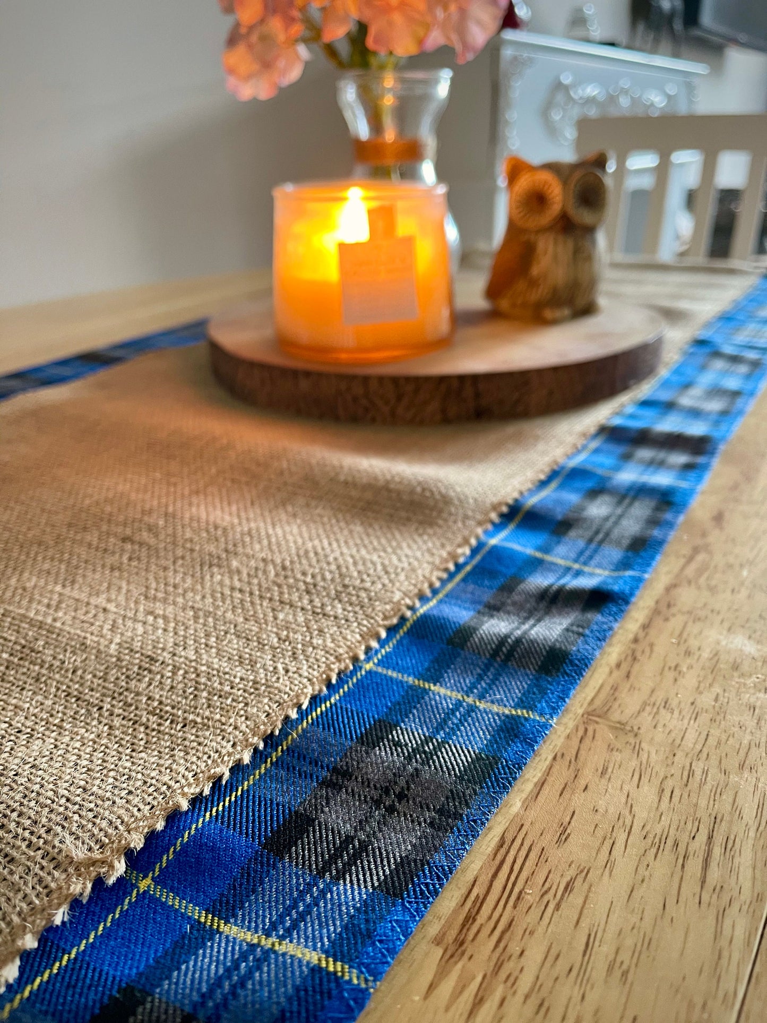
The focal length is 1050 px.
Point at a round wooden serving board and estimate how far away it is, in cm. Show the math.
Location: (450, 371)
Opposite edges: (217, 375), (658, 359)
Span in pixels = sqrt((658 - 217)^2 + (375 - 359)^2) = 441 px
Real span: about 24.7 cm
Distance = focal length * real span / span in pixels = 1050 * 24.7 / 441 = 58.8 cm
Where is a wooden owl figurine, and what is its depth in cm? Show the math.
Location: (550, 240)
Opposite edges: (534, 318), (567, 165)
Span in pixels = sqrt((567 - 534)^2 + (318 - 165)^2) = 157 px
Real span: about 9.5 cm
Distance = focal length * real span / span in pixels = 1050 * 9.5 / 157 = 63.5 cm
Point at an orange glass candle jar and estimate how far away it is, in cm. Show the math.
Location: (361, 271)
Opposite edges: (333, 183), (390, 359)
Span in pixels = sqrt((390 - 333)^2 + (359 - 183)^2) = 185 px
Real span: about 10.1 cm
Distance = focal length * real span / span in pixels = 1050 * 10.1 / 185 = 57.3 cm
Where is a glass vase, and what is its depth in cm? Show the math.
Location: (398, 129)
Opposite edges: (369, 69), (455, 270)
Span in pixels = sqrt((455 - 369)^2 + (270 - 69)^2) = 219 px
Real span: about 13.6 cm
Distance = focal length * real span / span in pixels = 1050 * 13.6 / 219 = 65.2 cm
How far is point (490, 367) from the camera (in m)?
0.571
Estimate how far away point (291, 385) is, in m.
0.583
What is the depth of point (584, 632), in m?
0.413
